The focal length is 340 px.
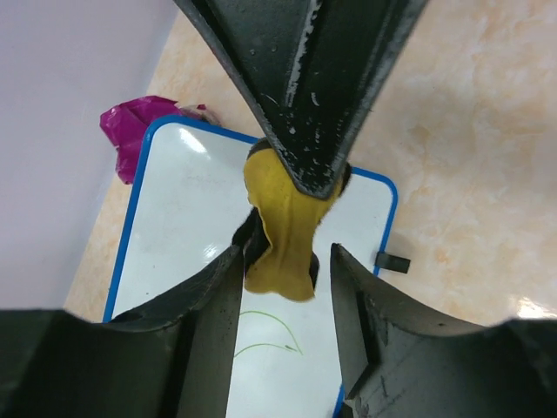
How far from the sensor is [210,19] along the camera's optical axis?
89mm

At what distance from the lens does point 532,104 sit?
0.883 feet

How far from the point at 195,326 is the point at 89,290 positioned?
0.60m

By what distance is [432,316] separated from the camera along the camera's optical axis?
0.07 m

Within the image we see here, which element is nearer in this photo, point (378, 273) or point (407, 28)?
point (407, 28)

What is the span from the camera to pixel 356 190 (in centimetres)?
28.5

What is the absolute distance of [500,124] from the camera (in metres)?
0.28

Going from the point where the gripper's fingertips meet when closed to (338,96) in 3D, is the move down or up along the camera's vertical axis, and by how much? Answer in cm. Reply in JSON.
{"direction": "up", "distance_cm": 5.2}

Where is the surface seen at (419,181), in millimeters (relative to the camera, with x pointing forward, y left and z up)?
(310, -124, 26)

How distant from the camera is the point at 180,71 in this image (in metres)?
0.50

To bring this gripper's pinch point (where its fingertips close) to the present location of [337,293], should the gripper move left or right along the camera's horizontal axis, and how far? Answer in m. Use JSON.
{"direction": "right", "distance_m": 0.019}

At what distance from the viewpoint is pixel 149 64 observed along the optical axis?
54.1 cm

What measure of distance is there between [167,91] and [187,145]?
319mm

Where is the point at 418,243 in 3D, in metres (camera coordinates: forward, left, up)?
(0.305, -0.122, -0.030)

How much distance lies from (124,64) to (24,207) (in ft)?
0.87

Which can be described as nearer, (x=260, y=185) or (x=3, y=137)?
(x=260, y=185)

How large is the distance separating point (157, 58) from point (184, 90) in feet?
0.32

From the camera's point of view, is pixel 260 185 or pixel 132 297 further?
pixel 132 297

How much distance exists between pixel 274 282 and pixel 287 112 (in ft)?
0.25

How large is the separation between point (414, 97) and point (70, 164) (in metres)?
0.50

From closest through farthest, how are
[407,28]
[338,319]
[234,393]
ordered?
[407,28] → [338,319] → [234,393]

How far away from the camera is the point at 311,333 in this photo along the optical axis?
0.954ft

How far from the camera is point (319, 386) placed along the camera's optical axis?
300 mm

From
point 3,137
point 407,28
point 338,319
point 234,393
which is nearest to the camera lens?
point 407,28

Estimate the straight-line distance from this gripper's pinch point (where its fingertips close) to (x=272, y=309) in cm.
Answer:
14.4

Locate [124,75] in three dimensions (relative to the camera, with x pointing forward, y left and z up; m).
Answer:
(0.525, 0.246, 0.209)

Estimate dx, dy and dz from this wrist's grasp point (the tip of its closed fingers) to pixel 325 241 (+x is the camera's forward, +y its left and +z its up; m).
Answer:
(0.134, -0.035, -0.008)
